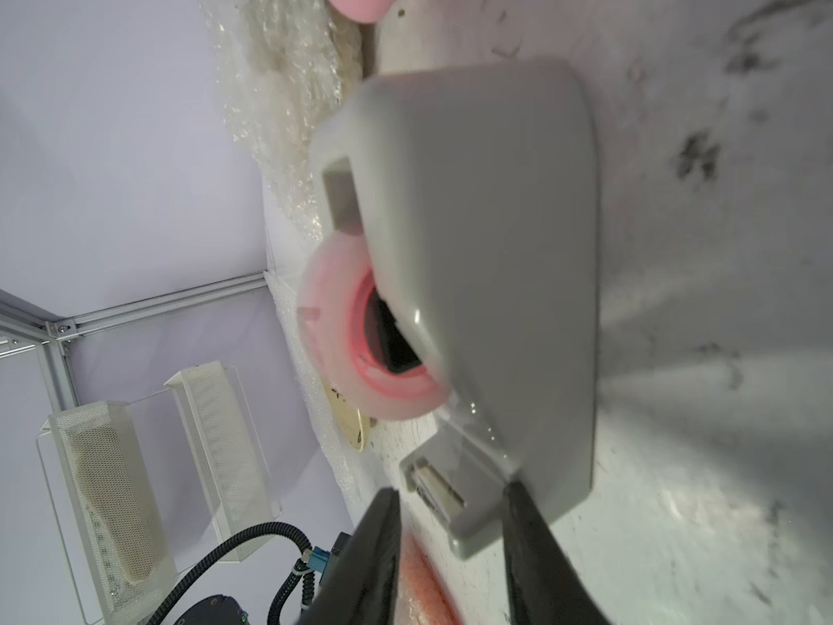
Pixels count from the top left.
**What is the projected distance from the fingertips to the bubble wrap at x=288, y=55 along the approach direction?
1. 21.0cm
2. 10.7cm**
2

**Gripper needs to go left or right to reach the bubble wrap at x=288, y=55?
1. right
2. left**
2

